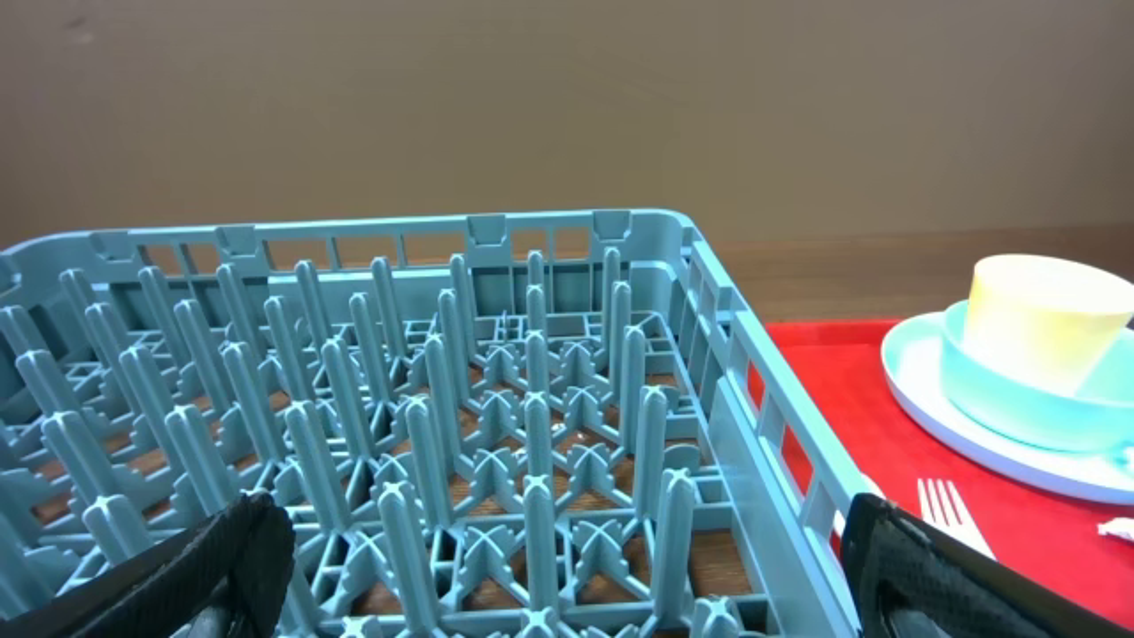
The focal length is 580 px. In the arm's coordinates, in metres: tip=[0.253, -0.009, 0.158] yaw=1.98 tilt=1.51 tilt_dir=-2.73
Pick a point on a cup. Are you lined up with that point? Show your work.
Cup: at (1046, 319)
Spot straight below the gripper: below the image
Error right in the image ≈ 0.262 m
Error up in the image ≈ 0.207 m
Image right, in the arm's axes = (cos(yaw), sin(yaw)) = (cos(1.98), sin(1.98)) = (-0.398, 0.917)
Image up, in the arm's axes = (-sin(yaw), cos(yaw)) = (-0.917, -0.398)
Move = error right * image right + error up * image up = 0.262 * (-0.398, 0.917) + 0.207 * (-0.917, -0.398) = (-0.294, 0.158) m
Target = tip + move = (0.253, -0.009) + (-0.294, 0.158) = (-0.041, 0.149) m
Distance to move = sqrt((-0.294)^2 + 0.158^2) = 0.334 m
Lined up (within 0.02 m)? 0.334 >= 0.02, so no
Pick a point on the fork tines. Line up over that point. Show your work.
Fork tines: at (950, 514)
Spot straight below the gripper: below the image
Error right in the image ≈ 0.199 m
Error up in the image ≈ 0.145 m
Image right, in the arm's axes = (cos(yaw), sin(yaw)) = (cos(1.98), sin(1.98)) = (-0.398, 0.917)
Image up, in the arm's axes = (-sin(yaw), cos(yaw)) = (-0.917, -0.398)
Move = error right * image right + error up * image up = 0.199 * (-0.398, 0.917) + 0.145 * (-0.917, -0.398) = (-0.212, 0.125) m
Target = tip + move = (0.253, -0.009) + (-0.212, 0.125) = (0.041, 0.116) m
Distance to move = sqrt((-0.212)^2 + 0.125^2) = 0.246 m
Lined up already (within 0.02 m)? 0.246 >= 0.02, so no
